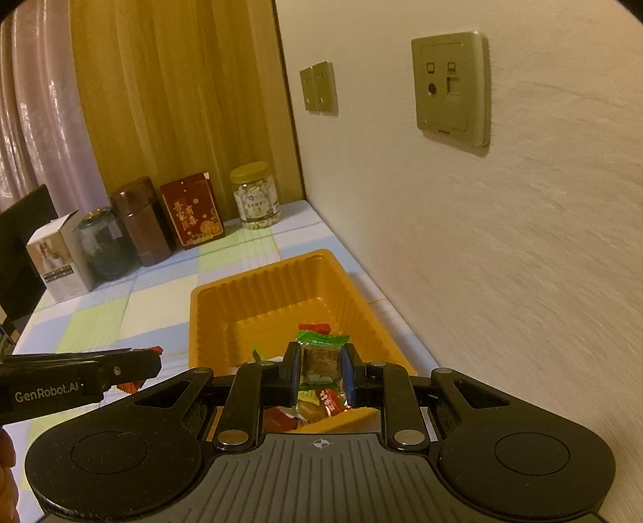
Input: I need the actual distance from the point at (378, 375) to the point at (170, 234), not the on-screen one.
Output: Estimated: 27.3 inches.
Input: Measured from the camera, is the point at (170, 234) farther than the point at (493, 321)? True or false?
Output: true
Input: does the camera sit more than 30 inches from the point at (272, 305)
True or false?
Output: false
